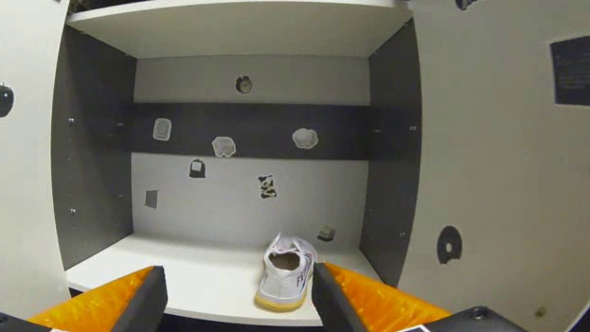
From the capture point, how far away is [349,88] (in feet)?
1.930

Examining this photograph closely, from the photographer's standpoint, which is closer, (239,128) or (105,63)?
(105,63)

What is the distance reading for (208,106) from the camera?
587mm

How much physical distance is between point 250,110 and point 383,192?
311 mm

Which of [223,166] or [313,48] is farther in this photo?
[223,166]

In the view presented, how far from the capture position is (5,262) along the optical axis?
210 millimetres

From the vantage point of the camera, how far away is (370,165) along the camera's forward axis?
0.583 metres

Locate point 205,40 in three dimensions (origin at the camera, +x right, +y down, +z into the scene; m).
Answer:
(-0.148, -0.243, 0.457)

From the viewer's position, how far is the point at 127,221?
57.4cm

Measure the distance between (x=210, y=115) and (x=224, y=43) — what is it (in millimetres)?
178

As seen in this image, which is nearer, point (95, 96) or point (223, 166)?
point (95, 96)

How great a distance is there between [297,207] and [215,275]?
23.2 centimetres

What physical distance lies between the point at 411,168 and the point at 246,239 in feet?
1.264

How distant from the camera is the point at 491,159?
19.4 centimetres

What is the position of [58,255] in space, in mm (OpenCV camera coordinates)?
(-322, 160, 317)

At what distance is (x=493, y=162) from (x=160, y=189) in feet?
1.964

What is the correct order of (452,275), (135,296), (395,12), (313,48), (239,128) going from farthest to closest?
(239,128)
(313,48)
(395,12)
(452,275)
(135,296)

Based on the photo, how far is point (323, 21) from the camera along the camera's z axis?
0.374 meters

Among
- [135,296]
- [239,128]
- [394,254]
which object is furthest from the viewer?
[239,128]

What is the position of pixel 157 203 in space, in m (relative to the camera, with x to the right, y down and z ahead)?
(-0.292, 0.099, 0.603)

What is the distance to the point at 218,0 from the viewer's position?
30.6cm

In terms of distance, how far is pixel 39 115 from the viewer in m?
0.272

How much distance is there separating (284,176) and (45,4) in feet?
1.754
